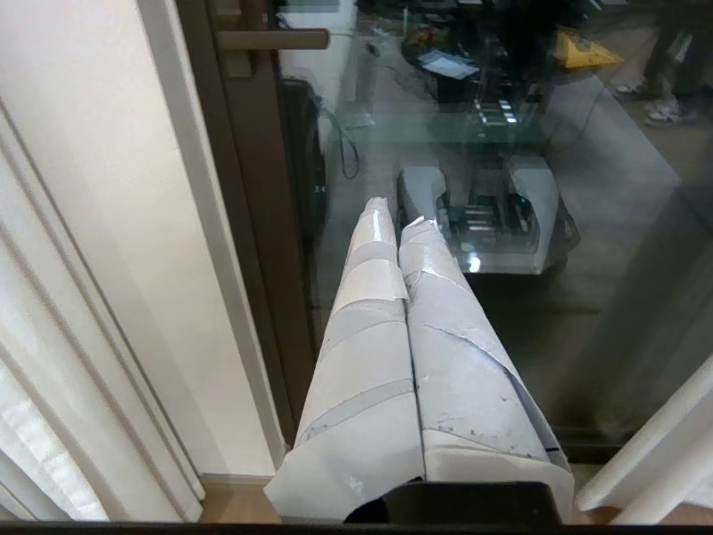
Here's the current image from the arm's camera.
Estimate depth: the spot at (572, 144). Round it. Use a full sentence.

Looking through the camera, the spot at (572, 144) is about 66 centimeters away.

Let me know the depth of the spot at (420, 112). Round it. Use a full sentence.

Relative to the camera, the spot at (420, 112) sits at a depth of 64 centimeters.

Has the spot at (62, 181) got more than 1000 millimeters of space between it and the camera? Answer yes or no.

No.

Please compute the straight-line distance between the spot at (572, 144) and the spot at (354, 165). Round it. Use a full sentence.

Measured in 3D, the distance from the spot at (572, 144) to the spot at (354, 165) is 30 centimeters.

